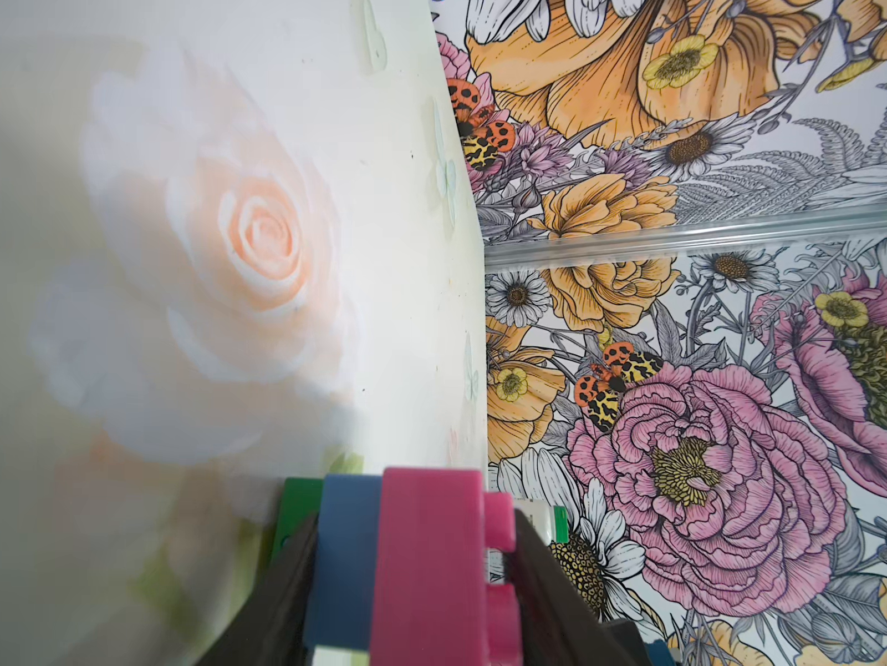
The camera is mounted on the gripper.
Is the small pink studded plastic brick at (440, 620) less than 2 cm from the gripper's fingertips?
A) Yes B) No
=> B
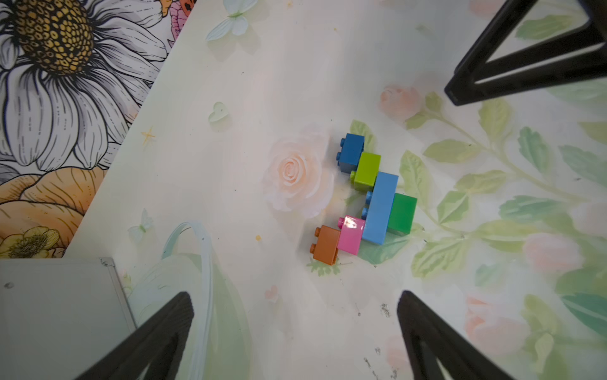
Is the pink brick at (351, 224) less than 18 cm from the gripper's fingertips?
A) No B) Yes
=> B
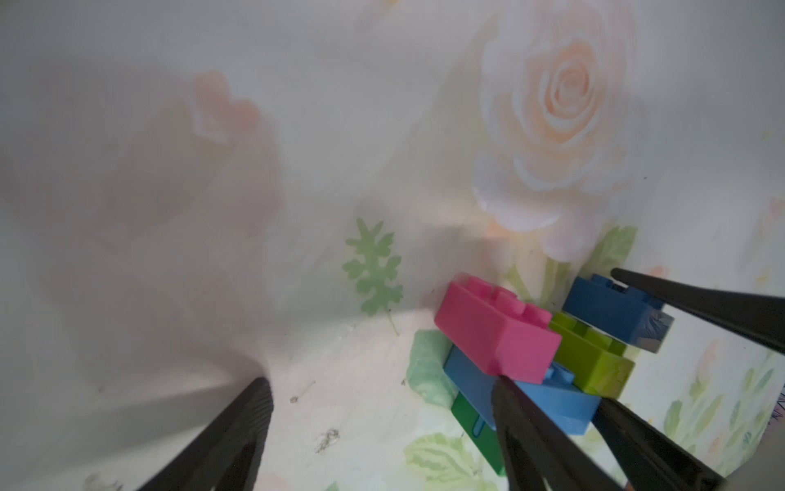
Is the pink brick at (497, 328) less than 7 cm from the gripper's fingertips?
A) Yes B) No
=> A
